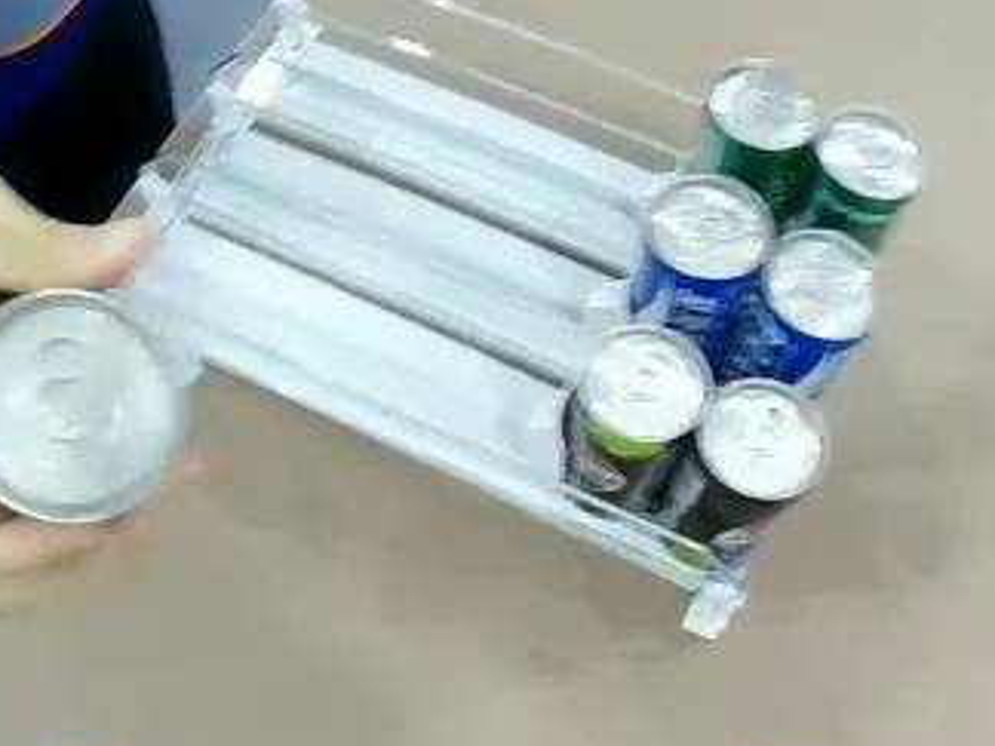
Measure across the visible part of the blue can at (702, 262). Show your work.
Actual size ≈ 4.7 cm
Edge pixels: (647, 236), (750, 285)
Apparent size = √((750 - 647)² + (285 - 236)²) = 114 px
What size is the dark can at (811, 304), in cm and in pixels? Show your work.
Actual size ≈ 6.8 cm
Edge pixels: (777, 379), (844, 237)
Apparent size = √((844 - 777)² + (379 - 237)²) = 157 px
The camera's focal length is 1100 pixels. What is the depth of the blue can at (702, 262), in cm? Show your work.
Distance = focal length × actual size / apparent size = 1100 × 4.7 / 114 = 45.4 cm
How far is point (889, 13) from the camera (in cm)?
66.0
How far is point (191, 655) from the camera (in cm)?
52.8
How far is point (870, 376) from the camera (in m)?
0.570
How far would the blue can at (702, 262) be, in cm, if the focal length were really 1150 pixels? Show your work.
Distance = focal length × actual size / apparent size = 1150 × 4.7 / 114 = 47.4 cm
